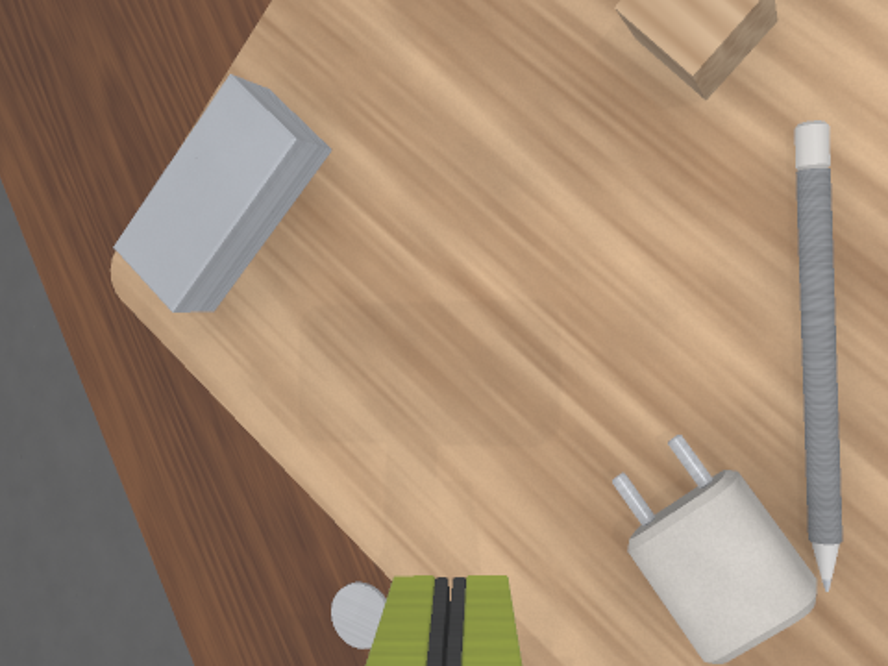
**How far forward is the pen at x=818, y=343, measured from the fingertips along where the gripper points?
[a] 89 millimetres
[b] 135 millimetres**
[a] 89 millimetres

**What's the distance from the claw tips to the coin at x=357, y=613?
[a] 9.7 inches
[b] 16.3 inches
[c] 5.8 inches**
[c] 5.8 inches

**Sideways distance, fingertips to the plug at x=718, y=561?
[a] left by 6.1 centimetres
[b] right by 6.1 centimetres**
[b] right by 6.1 centimetres

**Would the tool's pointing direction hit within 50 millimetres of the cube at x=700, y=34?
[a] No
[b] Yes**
[a] No

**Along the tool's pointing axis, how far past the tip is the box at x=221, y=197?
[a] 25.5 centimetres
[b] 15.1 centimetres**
[b] 15.1 centimetres

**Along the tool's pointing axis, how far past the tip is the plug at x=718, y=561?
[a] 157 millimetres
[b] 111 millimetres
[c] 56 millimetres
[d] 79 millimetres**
[c] 56 millimetres

